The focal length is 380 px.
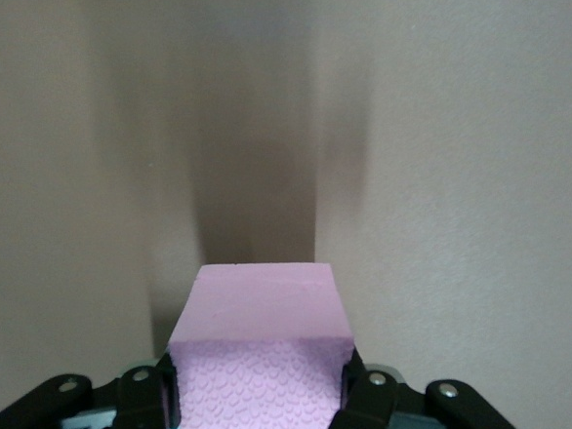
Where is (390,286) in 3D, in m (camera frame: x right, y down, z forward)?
(0.059, 0.040, 0.211)

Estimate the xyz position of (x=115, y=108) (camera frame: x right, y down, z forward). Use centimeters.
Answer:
(-9.4, -5.8, 20.8)

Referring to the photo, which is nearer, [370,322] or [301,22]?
[301,22]

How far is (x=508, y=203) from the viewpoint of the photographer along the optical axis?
0.622ft

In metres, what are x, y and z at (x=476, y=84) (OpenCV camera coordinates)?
(0.091, -0.062, 0.177)

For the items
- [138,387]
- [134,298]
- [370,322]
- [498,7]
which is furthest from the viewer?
[134,298]

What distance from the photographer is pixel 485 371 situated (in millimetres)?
216

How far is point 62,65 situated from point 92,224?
0.297 ft

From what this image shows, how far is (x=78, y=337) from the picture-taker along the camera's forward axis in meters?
0.25

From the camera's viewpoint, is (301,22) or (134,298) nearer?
(301,22)

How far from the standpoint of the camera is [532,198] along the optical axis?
187 mm

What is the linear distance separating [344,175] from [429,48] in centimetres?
7.3

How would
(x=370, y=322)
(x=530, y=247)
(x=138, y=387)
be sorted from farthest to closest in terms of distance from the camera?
(x=370, y=322) → (x=530, y=247) → (x=138, y=387)

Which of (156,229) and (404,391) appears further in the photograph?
(156,229)

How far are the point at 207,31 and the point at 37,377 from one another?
25.9 cm

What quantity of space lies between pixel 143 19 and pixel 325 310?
17.1 centimetres

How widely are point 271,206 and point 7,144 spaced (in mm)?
160

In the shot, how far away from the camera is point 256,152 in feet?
0.66

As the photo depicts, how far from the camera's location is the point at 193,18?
189 mm

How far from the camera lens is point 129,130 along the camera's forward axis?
210 mm

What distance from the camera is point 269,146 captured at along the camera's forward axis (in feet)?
0.66

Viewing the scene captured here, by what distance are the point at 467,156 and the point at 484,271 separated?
6.3 centimetres

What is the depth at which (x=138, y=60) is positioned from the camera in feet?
0.65
